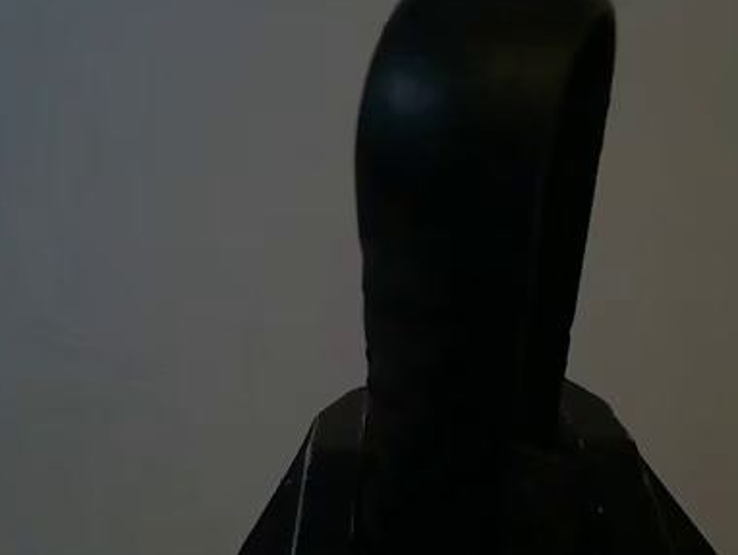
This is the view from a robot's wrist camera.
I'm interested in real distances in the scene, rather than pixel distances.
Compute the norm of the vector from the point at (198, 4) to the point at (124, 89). approximately 55 mm
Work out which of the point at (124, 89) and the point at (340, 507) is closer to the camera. the point at (340, 507)
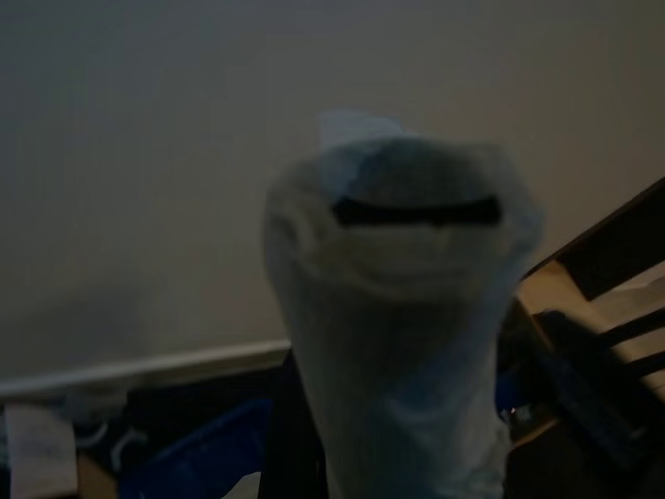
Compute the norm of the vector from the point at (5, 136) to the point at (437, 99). approximately 380 mm
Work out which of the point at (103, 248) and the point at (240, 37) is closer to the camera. the point at (240, 37)
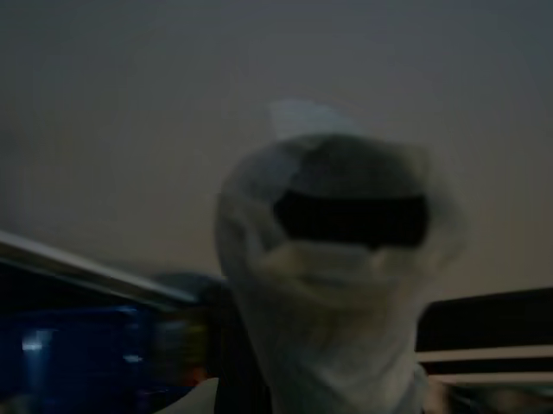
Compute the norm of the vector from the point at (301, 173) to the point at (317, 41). approximately 238 mm
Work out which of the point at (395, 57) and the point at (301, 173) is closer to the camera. the point at (301, 173)
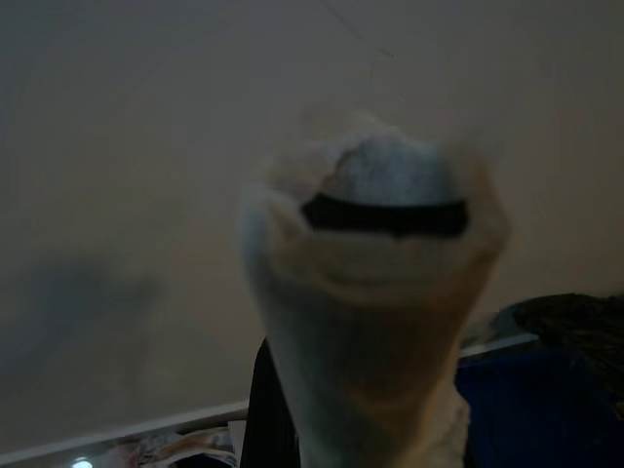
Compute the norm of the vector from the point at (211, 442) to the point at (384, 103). approximately 700 mm
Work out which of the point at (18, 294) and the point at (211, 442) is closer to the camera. the point at (18, 294)
